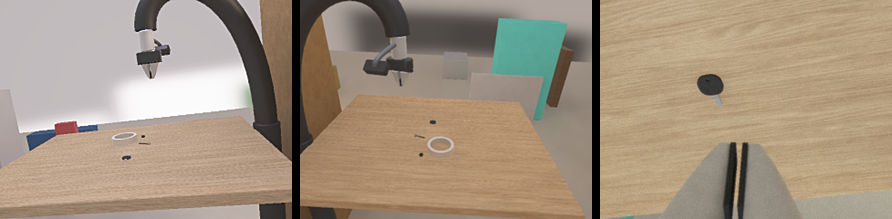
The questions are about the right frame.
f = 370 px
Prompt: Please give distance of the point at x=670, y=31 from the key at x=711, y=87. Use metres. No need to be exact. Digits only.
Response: 0.08

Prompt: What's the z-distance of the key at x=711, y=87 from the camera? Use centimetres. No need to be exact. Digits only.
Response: 41

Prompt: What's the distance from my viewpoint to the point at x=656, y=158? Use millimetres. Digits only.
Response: 521

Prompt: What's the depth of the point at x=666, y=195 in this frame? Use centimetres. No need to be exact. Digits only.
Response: 59

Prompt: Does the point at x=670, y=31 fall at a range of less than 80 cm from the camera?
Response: Yes.

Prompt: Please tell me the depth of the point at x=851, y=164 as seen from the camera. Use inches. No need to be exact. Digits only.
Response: 20

